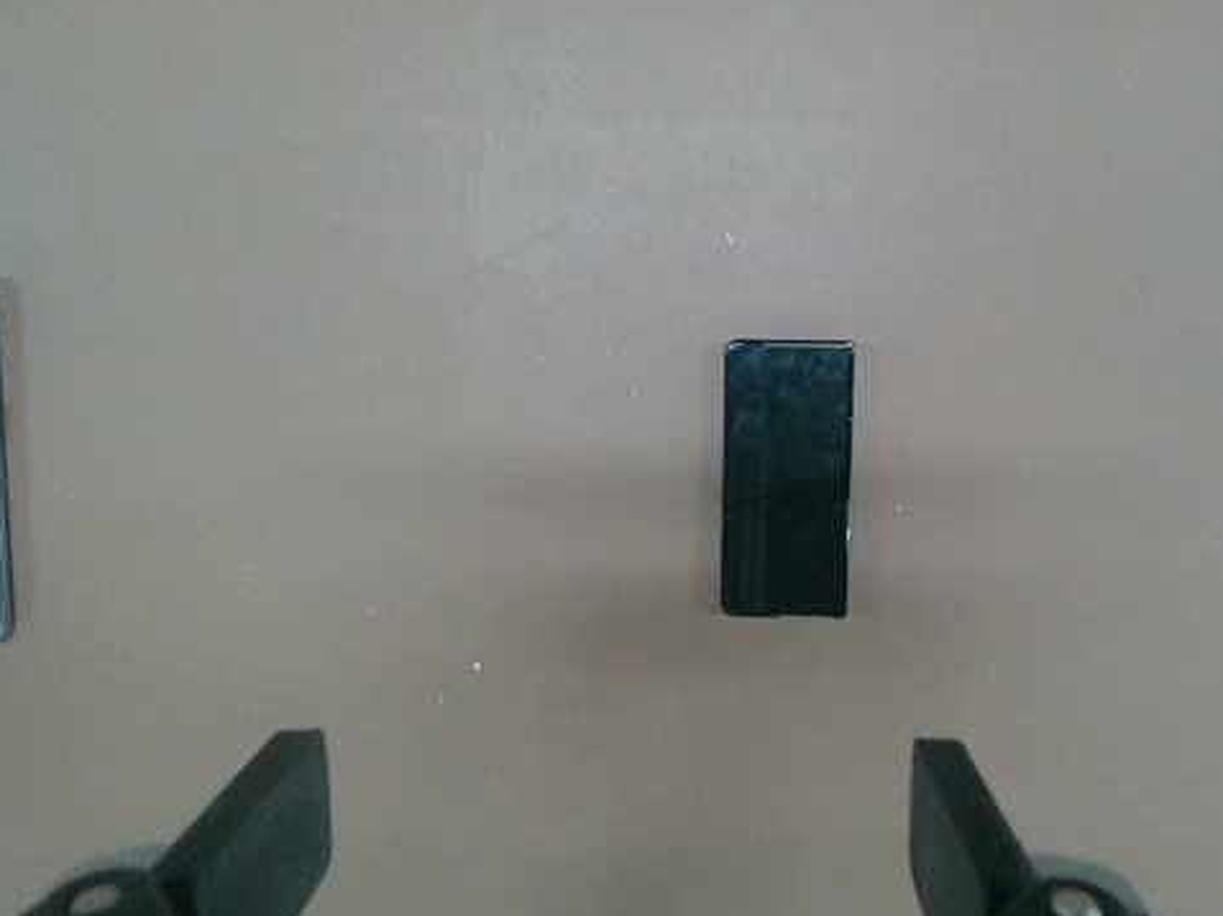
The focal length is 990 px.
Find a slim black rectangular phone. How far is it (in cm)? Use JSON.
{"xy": [786, 390], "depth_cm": 54.6}
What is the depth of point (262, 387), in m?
0.56
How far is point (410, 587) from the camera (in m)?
0.57
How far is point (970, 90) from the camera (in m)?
0.54
